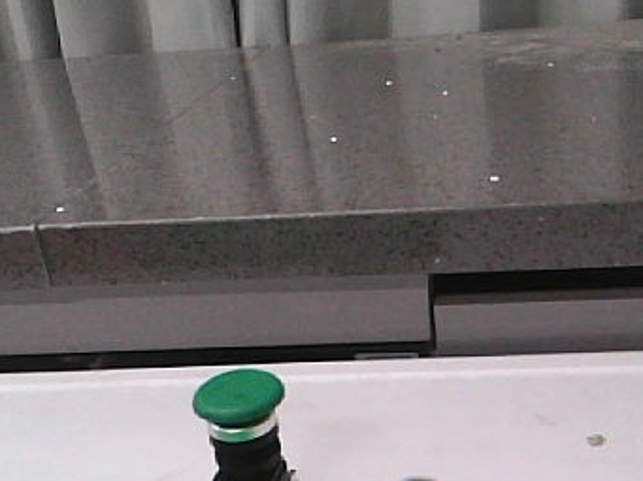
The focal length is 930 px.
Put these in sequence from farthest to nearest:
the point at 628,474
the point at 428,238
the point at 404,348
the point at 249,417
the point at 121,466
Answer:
1. the point at 404,348
2. the point at 428,238
3. the point at 121,466
4. the point at 628,474
5. the point at 249,417

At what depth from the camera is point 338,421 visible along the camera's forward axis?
0.502 meters

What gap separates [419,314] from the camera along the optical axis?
0.555 meters

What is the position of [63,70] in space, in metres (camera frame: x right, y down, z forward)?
(-0.275, -0.180, 1.034)

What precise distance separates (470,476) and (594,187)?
0.185 meters

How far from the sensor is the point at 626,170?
21.44 inches

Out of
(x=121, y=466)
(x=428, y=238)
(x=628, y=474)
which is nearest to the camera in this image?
(x=628, y=474)

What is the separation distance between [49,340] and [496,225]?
0.942 feet

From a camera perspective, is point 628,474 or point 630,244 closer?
point 628,474

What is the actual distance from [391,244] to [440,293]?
5.0 cm

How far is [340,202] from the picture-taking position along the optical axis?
544mm

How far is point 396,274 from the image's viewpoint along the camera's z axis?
1.741 ft

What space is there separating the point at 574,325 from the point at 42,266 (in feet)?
1.036

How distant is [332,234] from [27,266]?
183 millimetres

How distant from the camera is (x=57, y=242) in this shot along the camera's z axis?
0.554 metres

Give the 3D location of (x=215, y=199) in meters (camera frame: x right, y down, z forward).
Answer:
(-0.064, -0.025, 0.576)

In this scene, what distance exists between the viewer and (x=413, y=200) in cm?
53.4

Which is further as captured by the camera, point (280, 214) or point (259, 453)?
point (280, 214)

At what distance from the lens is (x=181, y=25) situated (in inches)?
42.08

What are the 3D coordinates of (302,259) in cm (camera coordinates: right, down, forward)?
(-1.1, 1.1, 53.6)

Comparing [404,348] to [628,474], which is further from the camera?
[404,348]

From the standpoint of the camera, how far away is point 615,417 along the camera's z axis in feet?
1.552

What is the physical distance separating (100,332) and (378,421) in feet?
0.634
